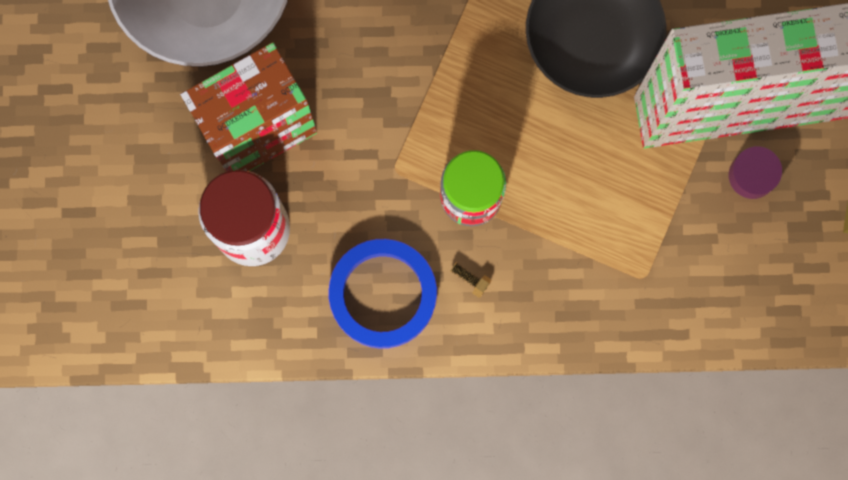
Q1. Work out how far the spot at (208, 234) is from the camera's viewpoint. No need to be exact. Don't use digits.
A1. One hundred sixty-one centimetres

Q2. How far into the scene is the jar located at (472, 188), counting from the camera? No need to be exact. Don't use digits.
A2. One hundred sixty-four centimetres

Q3. Estimate how far from the lens the cylinder located at (755, 172) is. No need to be exact. Don't use digits.
A3. One hundred seventy-two centimetres

Q4. Depth reading at the bowl located at (595, 43)? No need to be exact. Don't use digits.
A4. One hundred seventy-six centimetres

Q5. Range to the spot at (83, 338)? No need to be exact. Don't use digits.
A5. One hundred seventy-two centimetres

